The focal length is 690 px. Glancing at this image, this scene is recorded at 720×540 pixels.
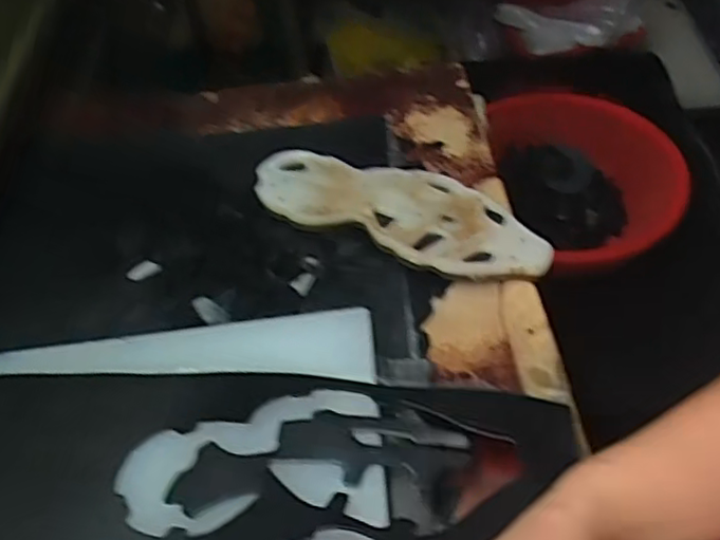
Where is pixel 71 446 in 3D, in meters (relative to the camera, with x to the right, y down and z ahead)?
(-0.207, 0.126, 0.523)

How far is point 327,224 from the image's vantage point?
627mm

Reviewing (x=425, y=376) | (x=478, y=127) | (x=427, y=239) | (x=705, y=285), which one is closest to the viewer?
(x=425, y=376)

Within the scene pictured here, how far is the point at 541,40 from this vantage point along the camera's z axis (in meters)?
1.763

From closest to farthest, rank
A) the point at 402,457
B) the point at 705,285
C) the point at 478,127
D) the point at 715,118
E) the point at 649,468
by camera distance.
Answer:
1. the point at 649,468
2. the point at 402,457
3. the point at 478,127
4. the point at 705,285
5. the point at 715,118

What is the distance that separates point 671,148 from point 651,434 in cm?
84.5

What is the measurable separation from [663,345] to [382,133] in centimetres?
67.5

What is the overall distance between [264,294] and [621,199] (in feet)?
2.578

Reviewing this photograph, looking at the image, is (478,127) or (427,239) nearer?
(427,239)

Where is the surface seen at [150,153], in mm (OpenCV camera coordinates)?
(-220, -124, 734)

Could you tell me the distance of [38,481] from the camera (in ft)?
1.662

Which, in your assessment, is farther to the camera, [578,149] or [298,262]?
[578,149]

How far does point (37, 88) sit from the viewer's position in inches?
28.71

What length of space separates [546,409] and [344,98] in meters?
0.441

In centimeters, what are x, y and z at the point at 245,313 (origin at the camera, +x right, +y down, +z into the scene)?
(-9.8, 3.6, 60.6)

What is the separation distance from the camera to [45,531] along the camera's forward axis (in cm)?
48.1

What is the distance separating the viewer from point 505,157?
118.5 centimetres

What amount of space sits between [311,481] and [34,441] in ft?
0.686

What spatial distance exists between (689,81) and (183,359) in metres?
1.677

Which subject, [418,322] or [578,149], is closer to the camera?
[418,322]

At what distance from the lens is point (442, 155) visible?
71.9 cm

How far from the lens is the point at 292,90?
2.672 feet

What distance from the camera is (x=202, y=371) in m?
0.546
